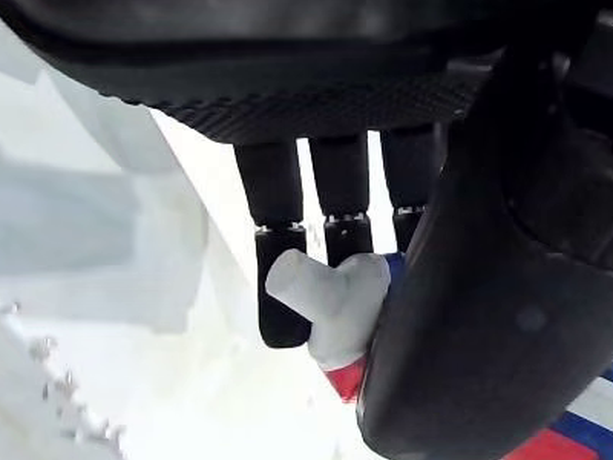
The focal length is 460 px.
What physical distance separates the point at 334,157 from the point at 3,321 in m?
0.119

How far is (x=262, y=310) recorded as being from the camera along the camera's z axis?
139 mm

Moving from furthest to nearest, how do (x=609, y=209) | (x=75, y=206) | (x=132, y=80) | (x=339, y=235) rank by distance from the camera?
1. (x=75, y=206)
2. (x=339, y=235)
3. (x=132, y=80)
4. (x=609, y=209)

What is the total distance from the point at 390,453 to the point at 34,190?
155 mm

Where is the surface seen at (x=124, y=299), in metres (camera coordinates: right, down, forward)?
(-0.072, 0.029, 0.203)

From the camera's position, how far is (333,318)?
0.331ft

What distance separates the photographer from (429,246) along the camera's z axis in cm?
6.0

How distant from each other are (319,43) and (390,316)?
42mm

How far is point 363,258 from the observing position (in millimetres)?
109

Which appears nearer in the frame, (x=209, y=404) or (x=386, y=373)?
(x=386, y=373)

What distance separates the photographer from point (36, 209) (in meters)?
0.180

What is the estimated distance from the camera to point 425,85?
2.90 inches

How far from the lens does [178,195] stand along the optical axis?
0.762 ft

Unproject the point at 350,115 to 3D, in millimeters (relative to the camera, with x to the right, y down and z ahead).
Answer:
(8, -21, 87)

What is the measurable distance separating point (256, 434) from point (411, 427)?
20.1 centimetres

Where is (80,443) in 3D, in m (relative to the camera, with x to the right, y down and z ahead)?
(-0.079, 0.076, 0.178)

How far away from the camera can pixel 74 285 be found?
18.6 centimetres

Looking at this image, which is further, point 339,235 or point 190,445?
point 190,445

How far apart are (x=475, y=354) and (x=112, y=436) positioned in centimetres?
17.2

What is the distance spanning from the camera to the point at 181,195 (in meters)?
0.234

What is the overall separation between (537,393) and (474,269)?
0.023 m

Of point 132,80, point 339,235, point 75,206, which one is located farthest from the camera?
point 75,206

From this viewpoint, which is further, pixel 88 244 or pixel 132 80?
pixel 88 244
